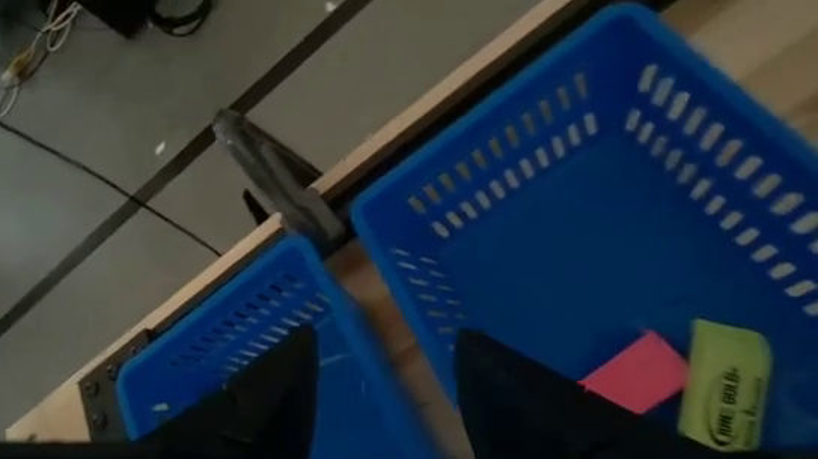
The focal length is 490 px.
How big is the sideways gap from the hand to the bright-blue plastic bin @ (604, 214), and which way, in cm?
Right: 8.9 centimeters.
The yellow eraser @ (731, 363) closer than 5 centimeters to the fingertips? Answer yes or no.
No.
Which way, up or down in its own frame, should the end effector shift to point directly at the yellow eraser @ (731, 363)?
Down.
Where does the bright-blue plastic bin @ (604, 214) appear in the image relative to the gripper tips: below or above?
Above.
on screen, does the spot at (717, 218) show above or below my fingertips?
Above.
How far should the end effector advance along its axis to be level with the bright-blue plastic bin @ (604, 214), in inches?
3.5 inches.
